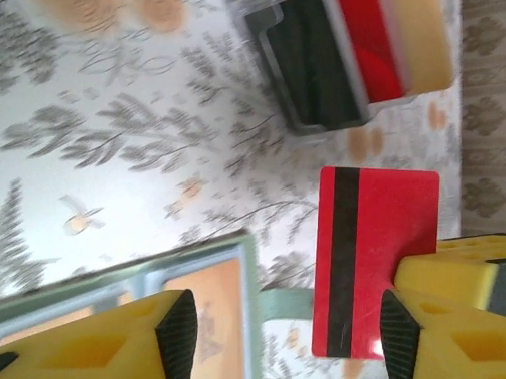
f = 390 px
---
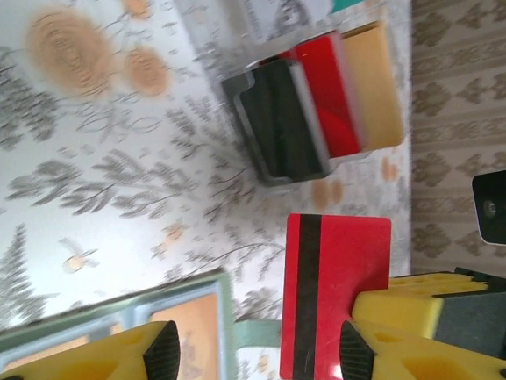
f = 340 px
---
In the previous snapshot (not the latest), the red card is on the right.
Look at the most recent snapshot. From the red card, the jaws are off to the left as seen in the photo.
